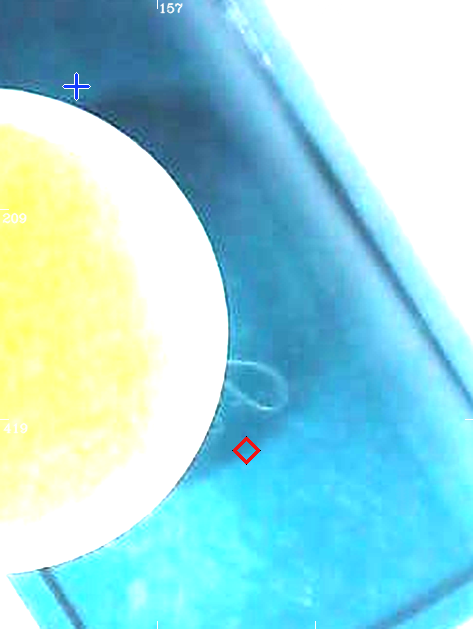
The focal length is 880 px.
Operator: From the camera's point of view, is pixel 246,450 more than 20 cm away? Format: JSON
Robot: {"result": true}
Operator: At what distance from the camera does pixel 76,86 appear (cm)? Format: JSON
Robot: {"result_cm": 27.9}
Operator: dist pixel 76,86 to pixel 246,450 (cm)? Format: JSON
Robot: {"result_cm": 12.8}
